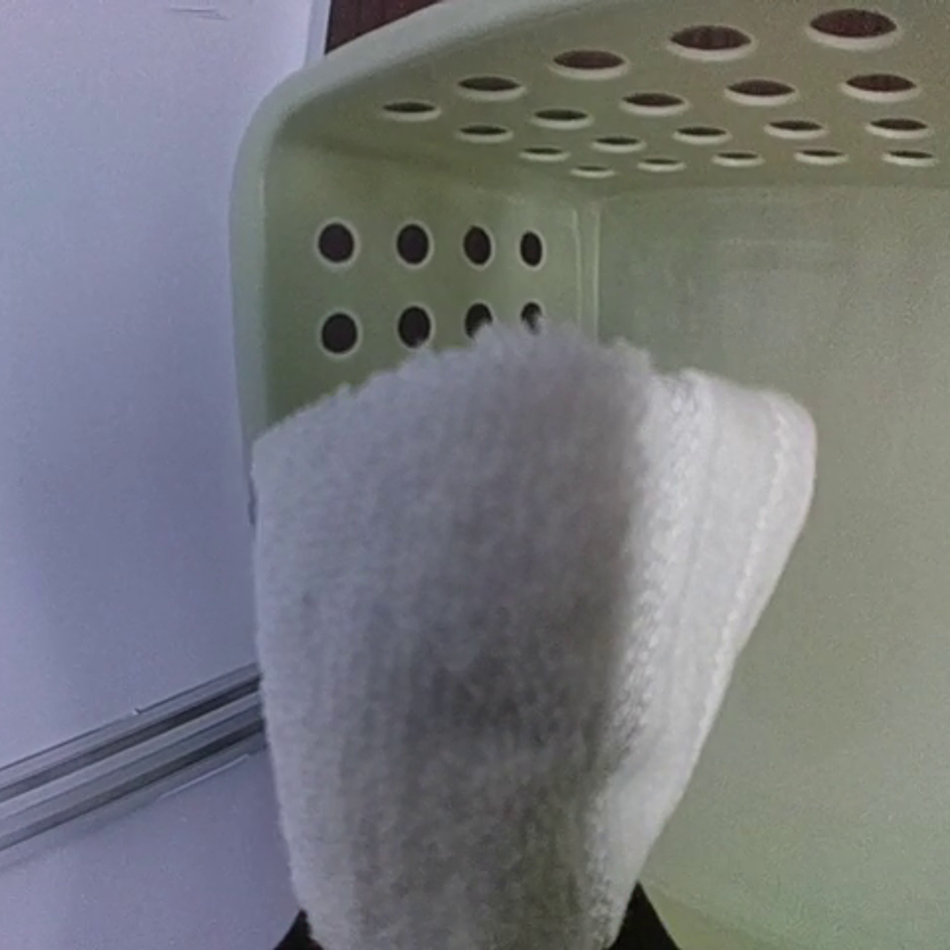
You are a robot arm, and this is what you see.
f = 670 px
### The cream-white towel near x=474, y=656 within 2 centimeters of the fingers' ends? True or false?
False

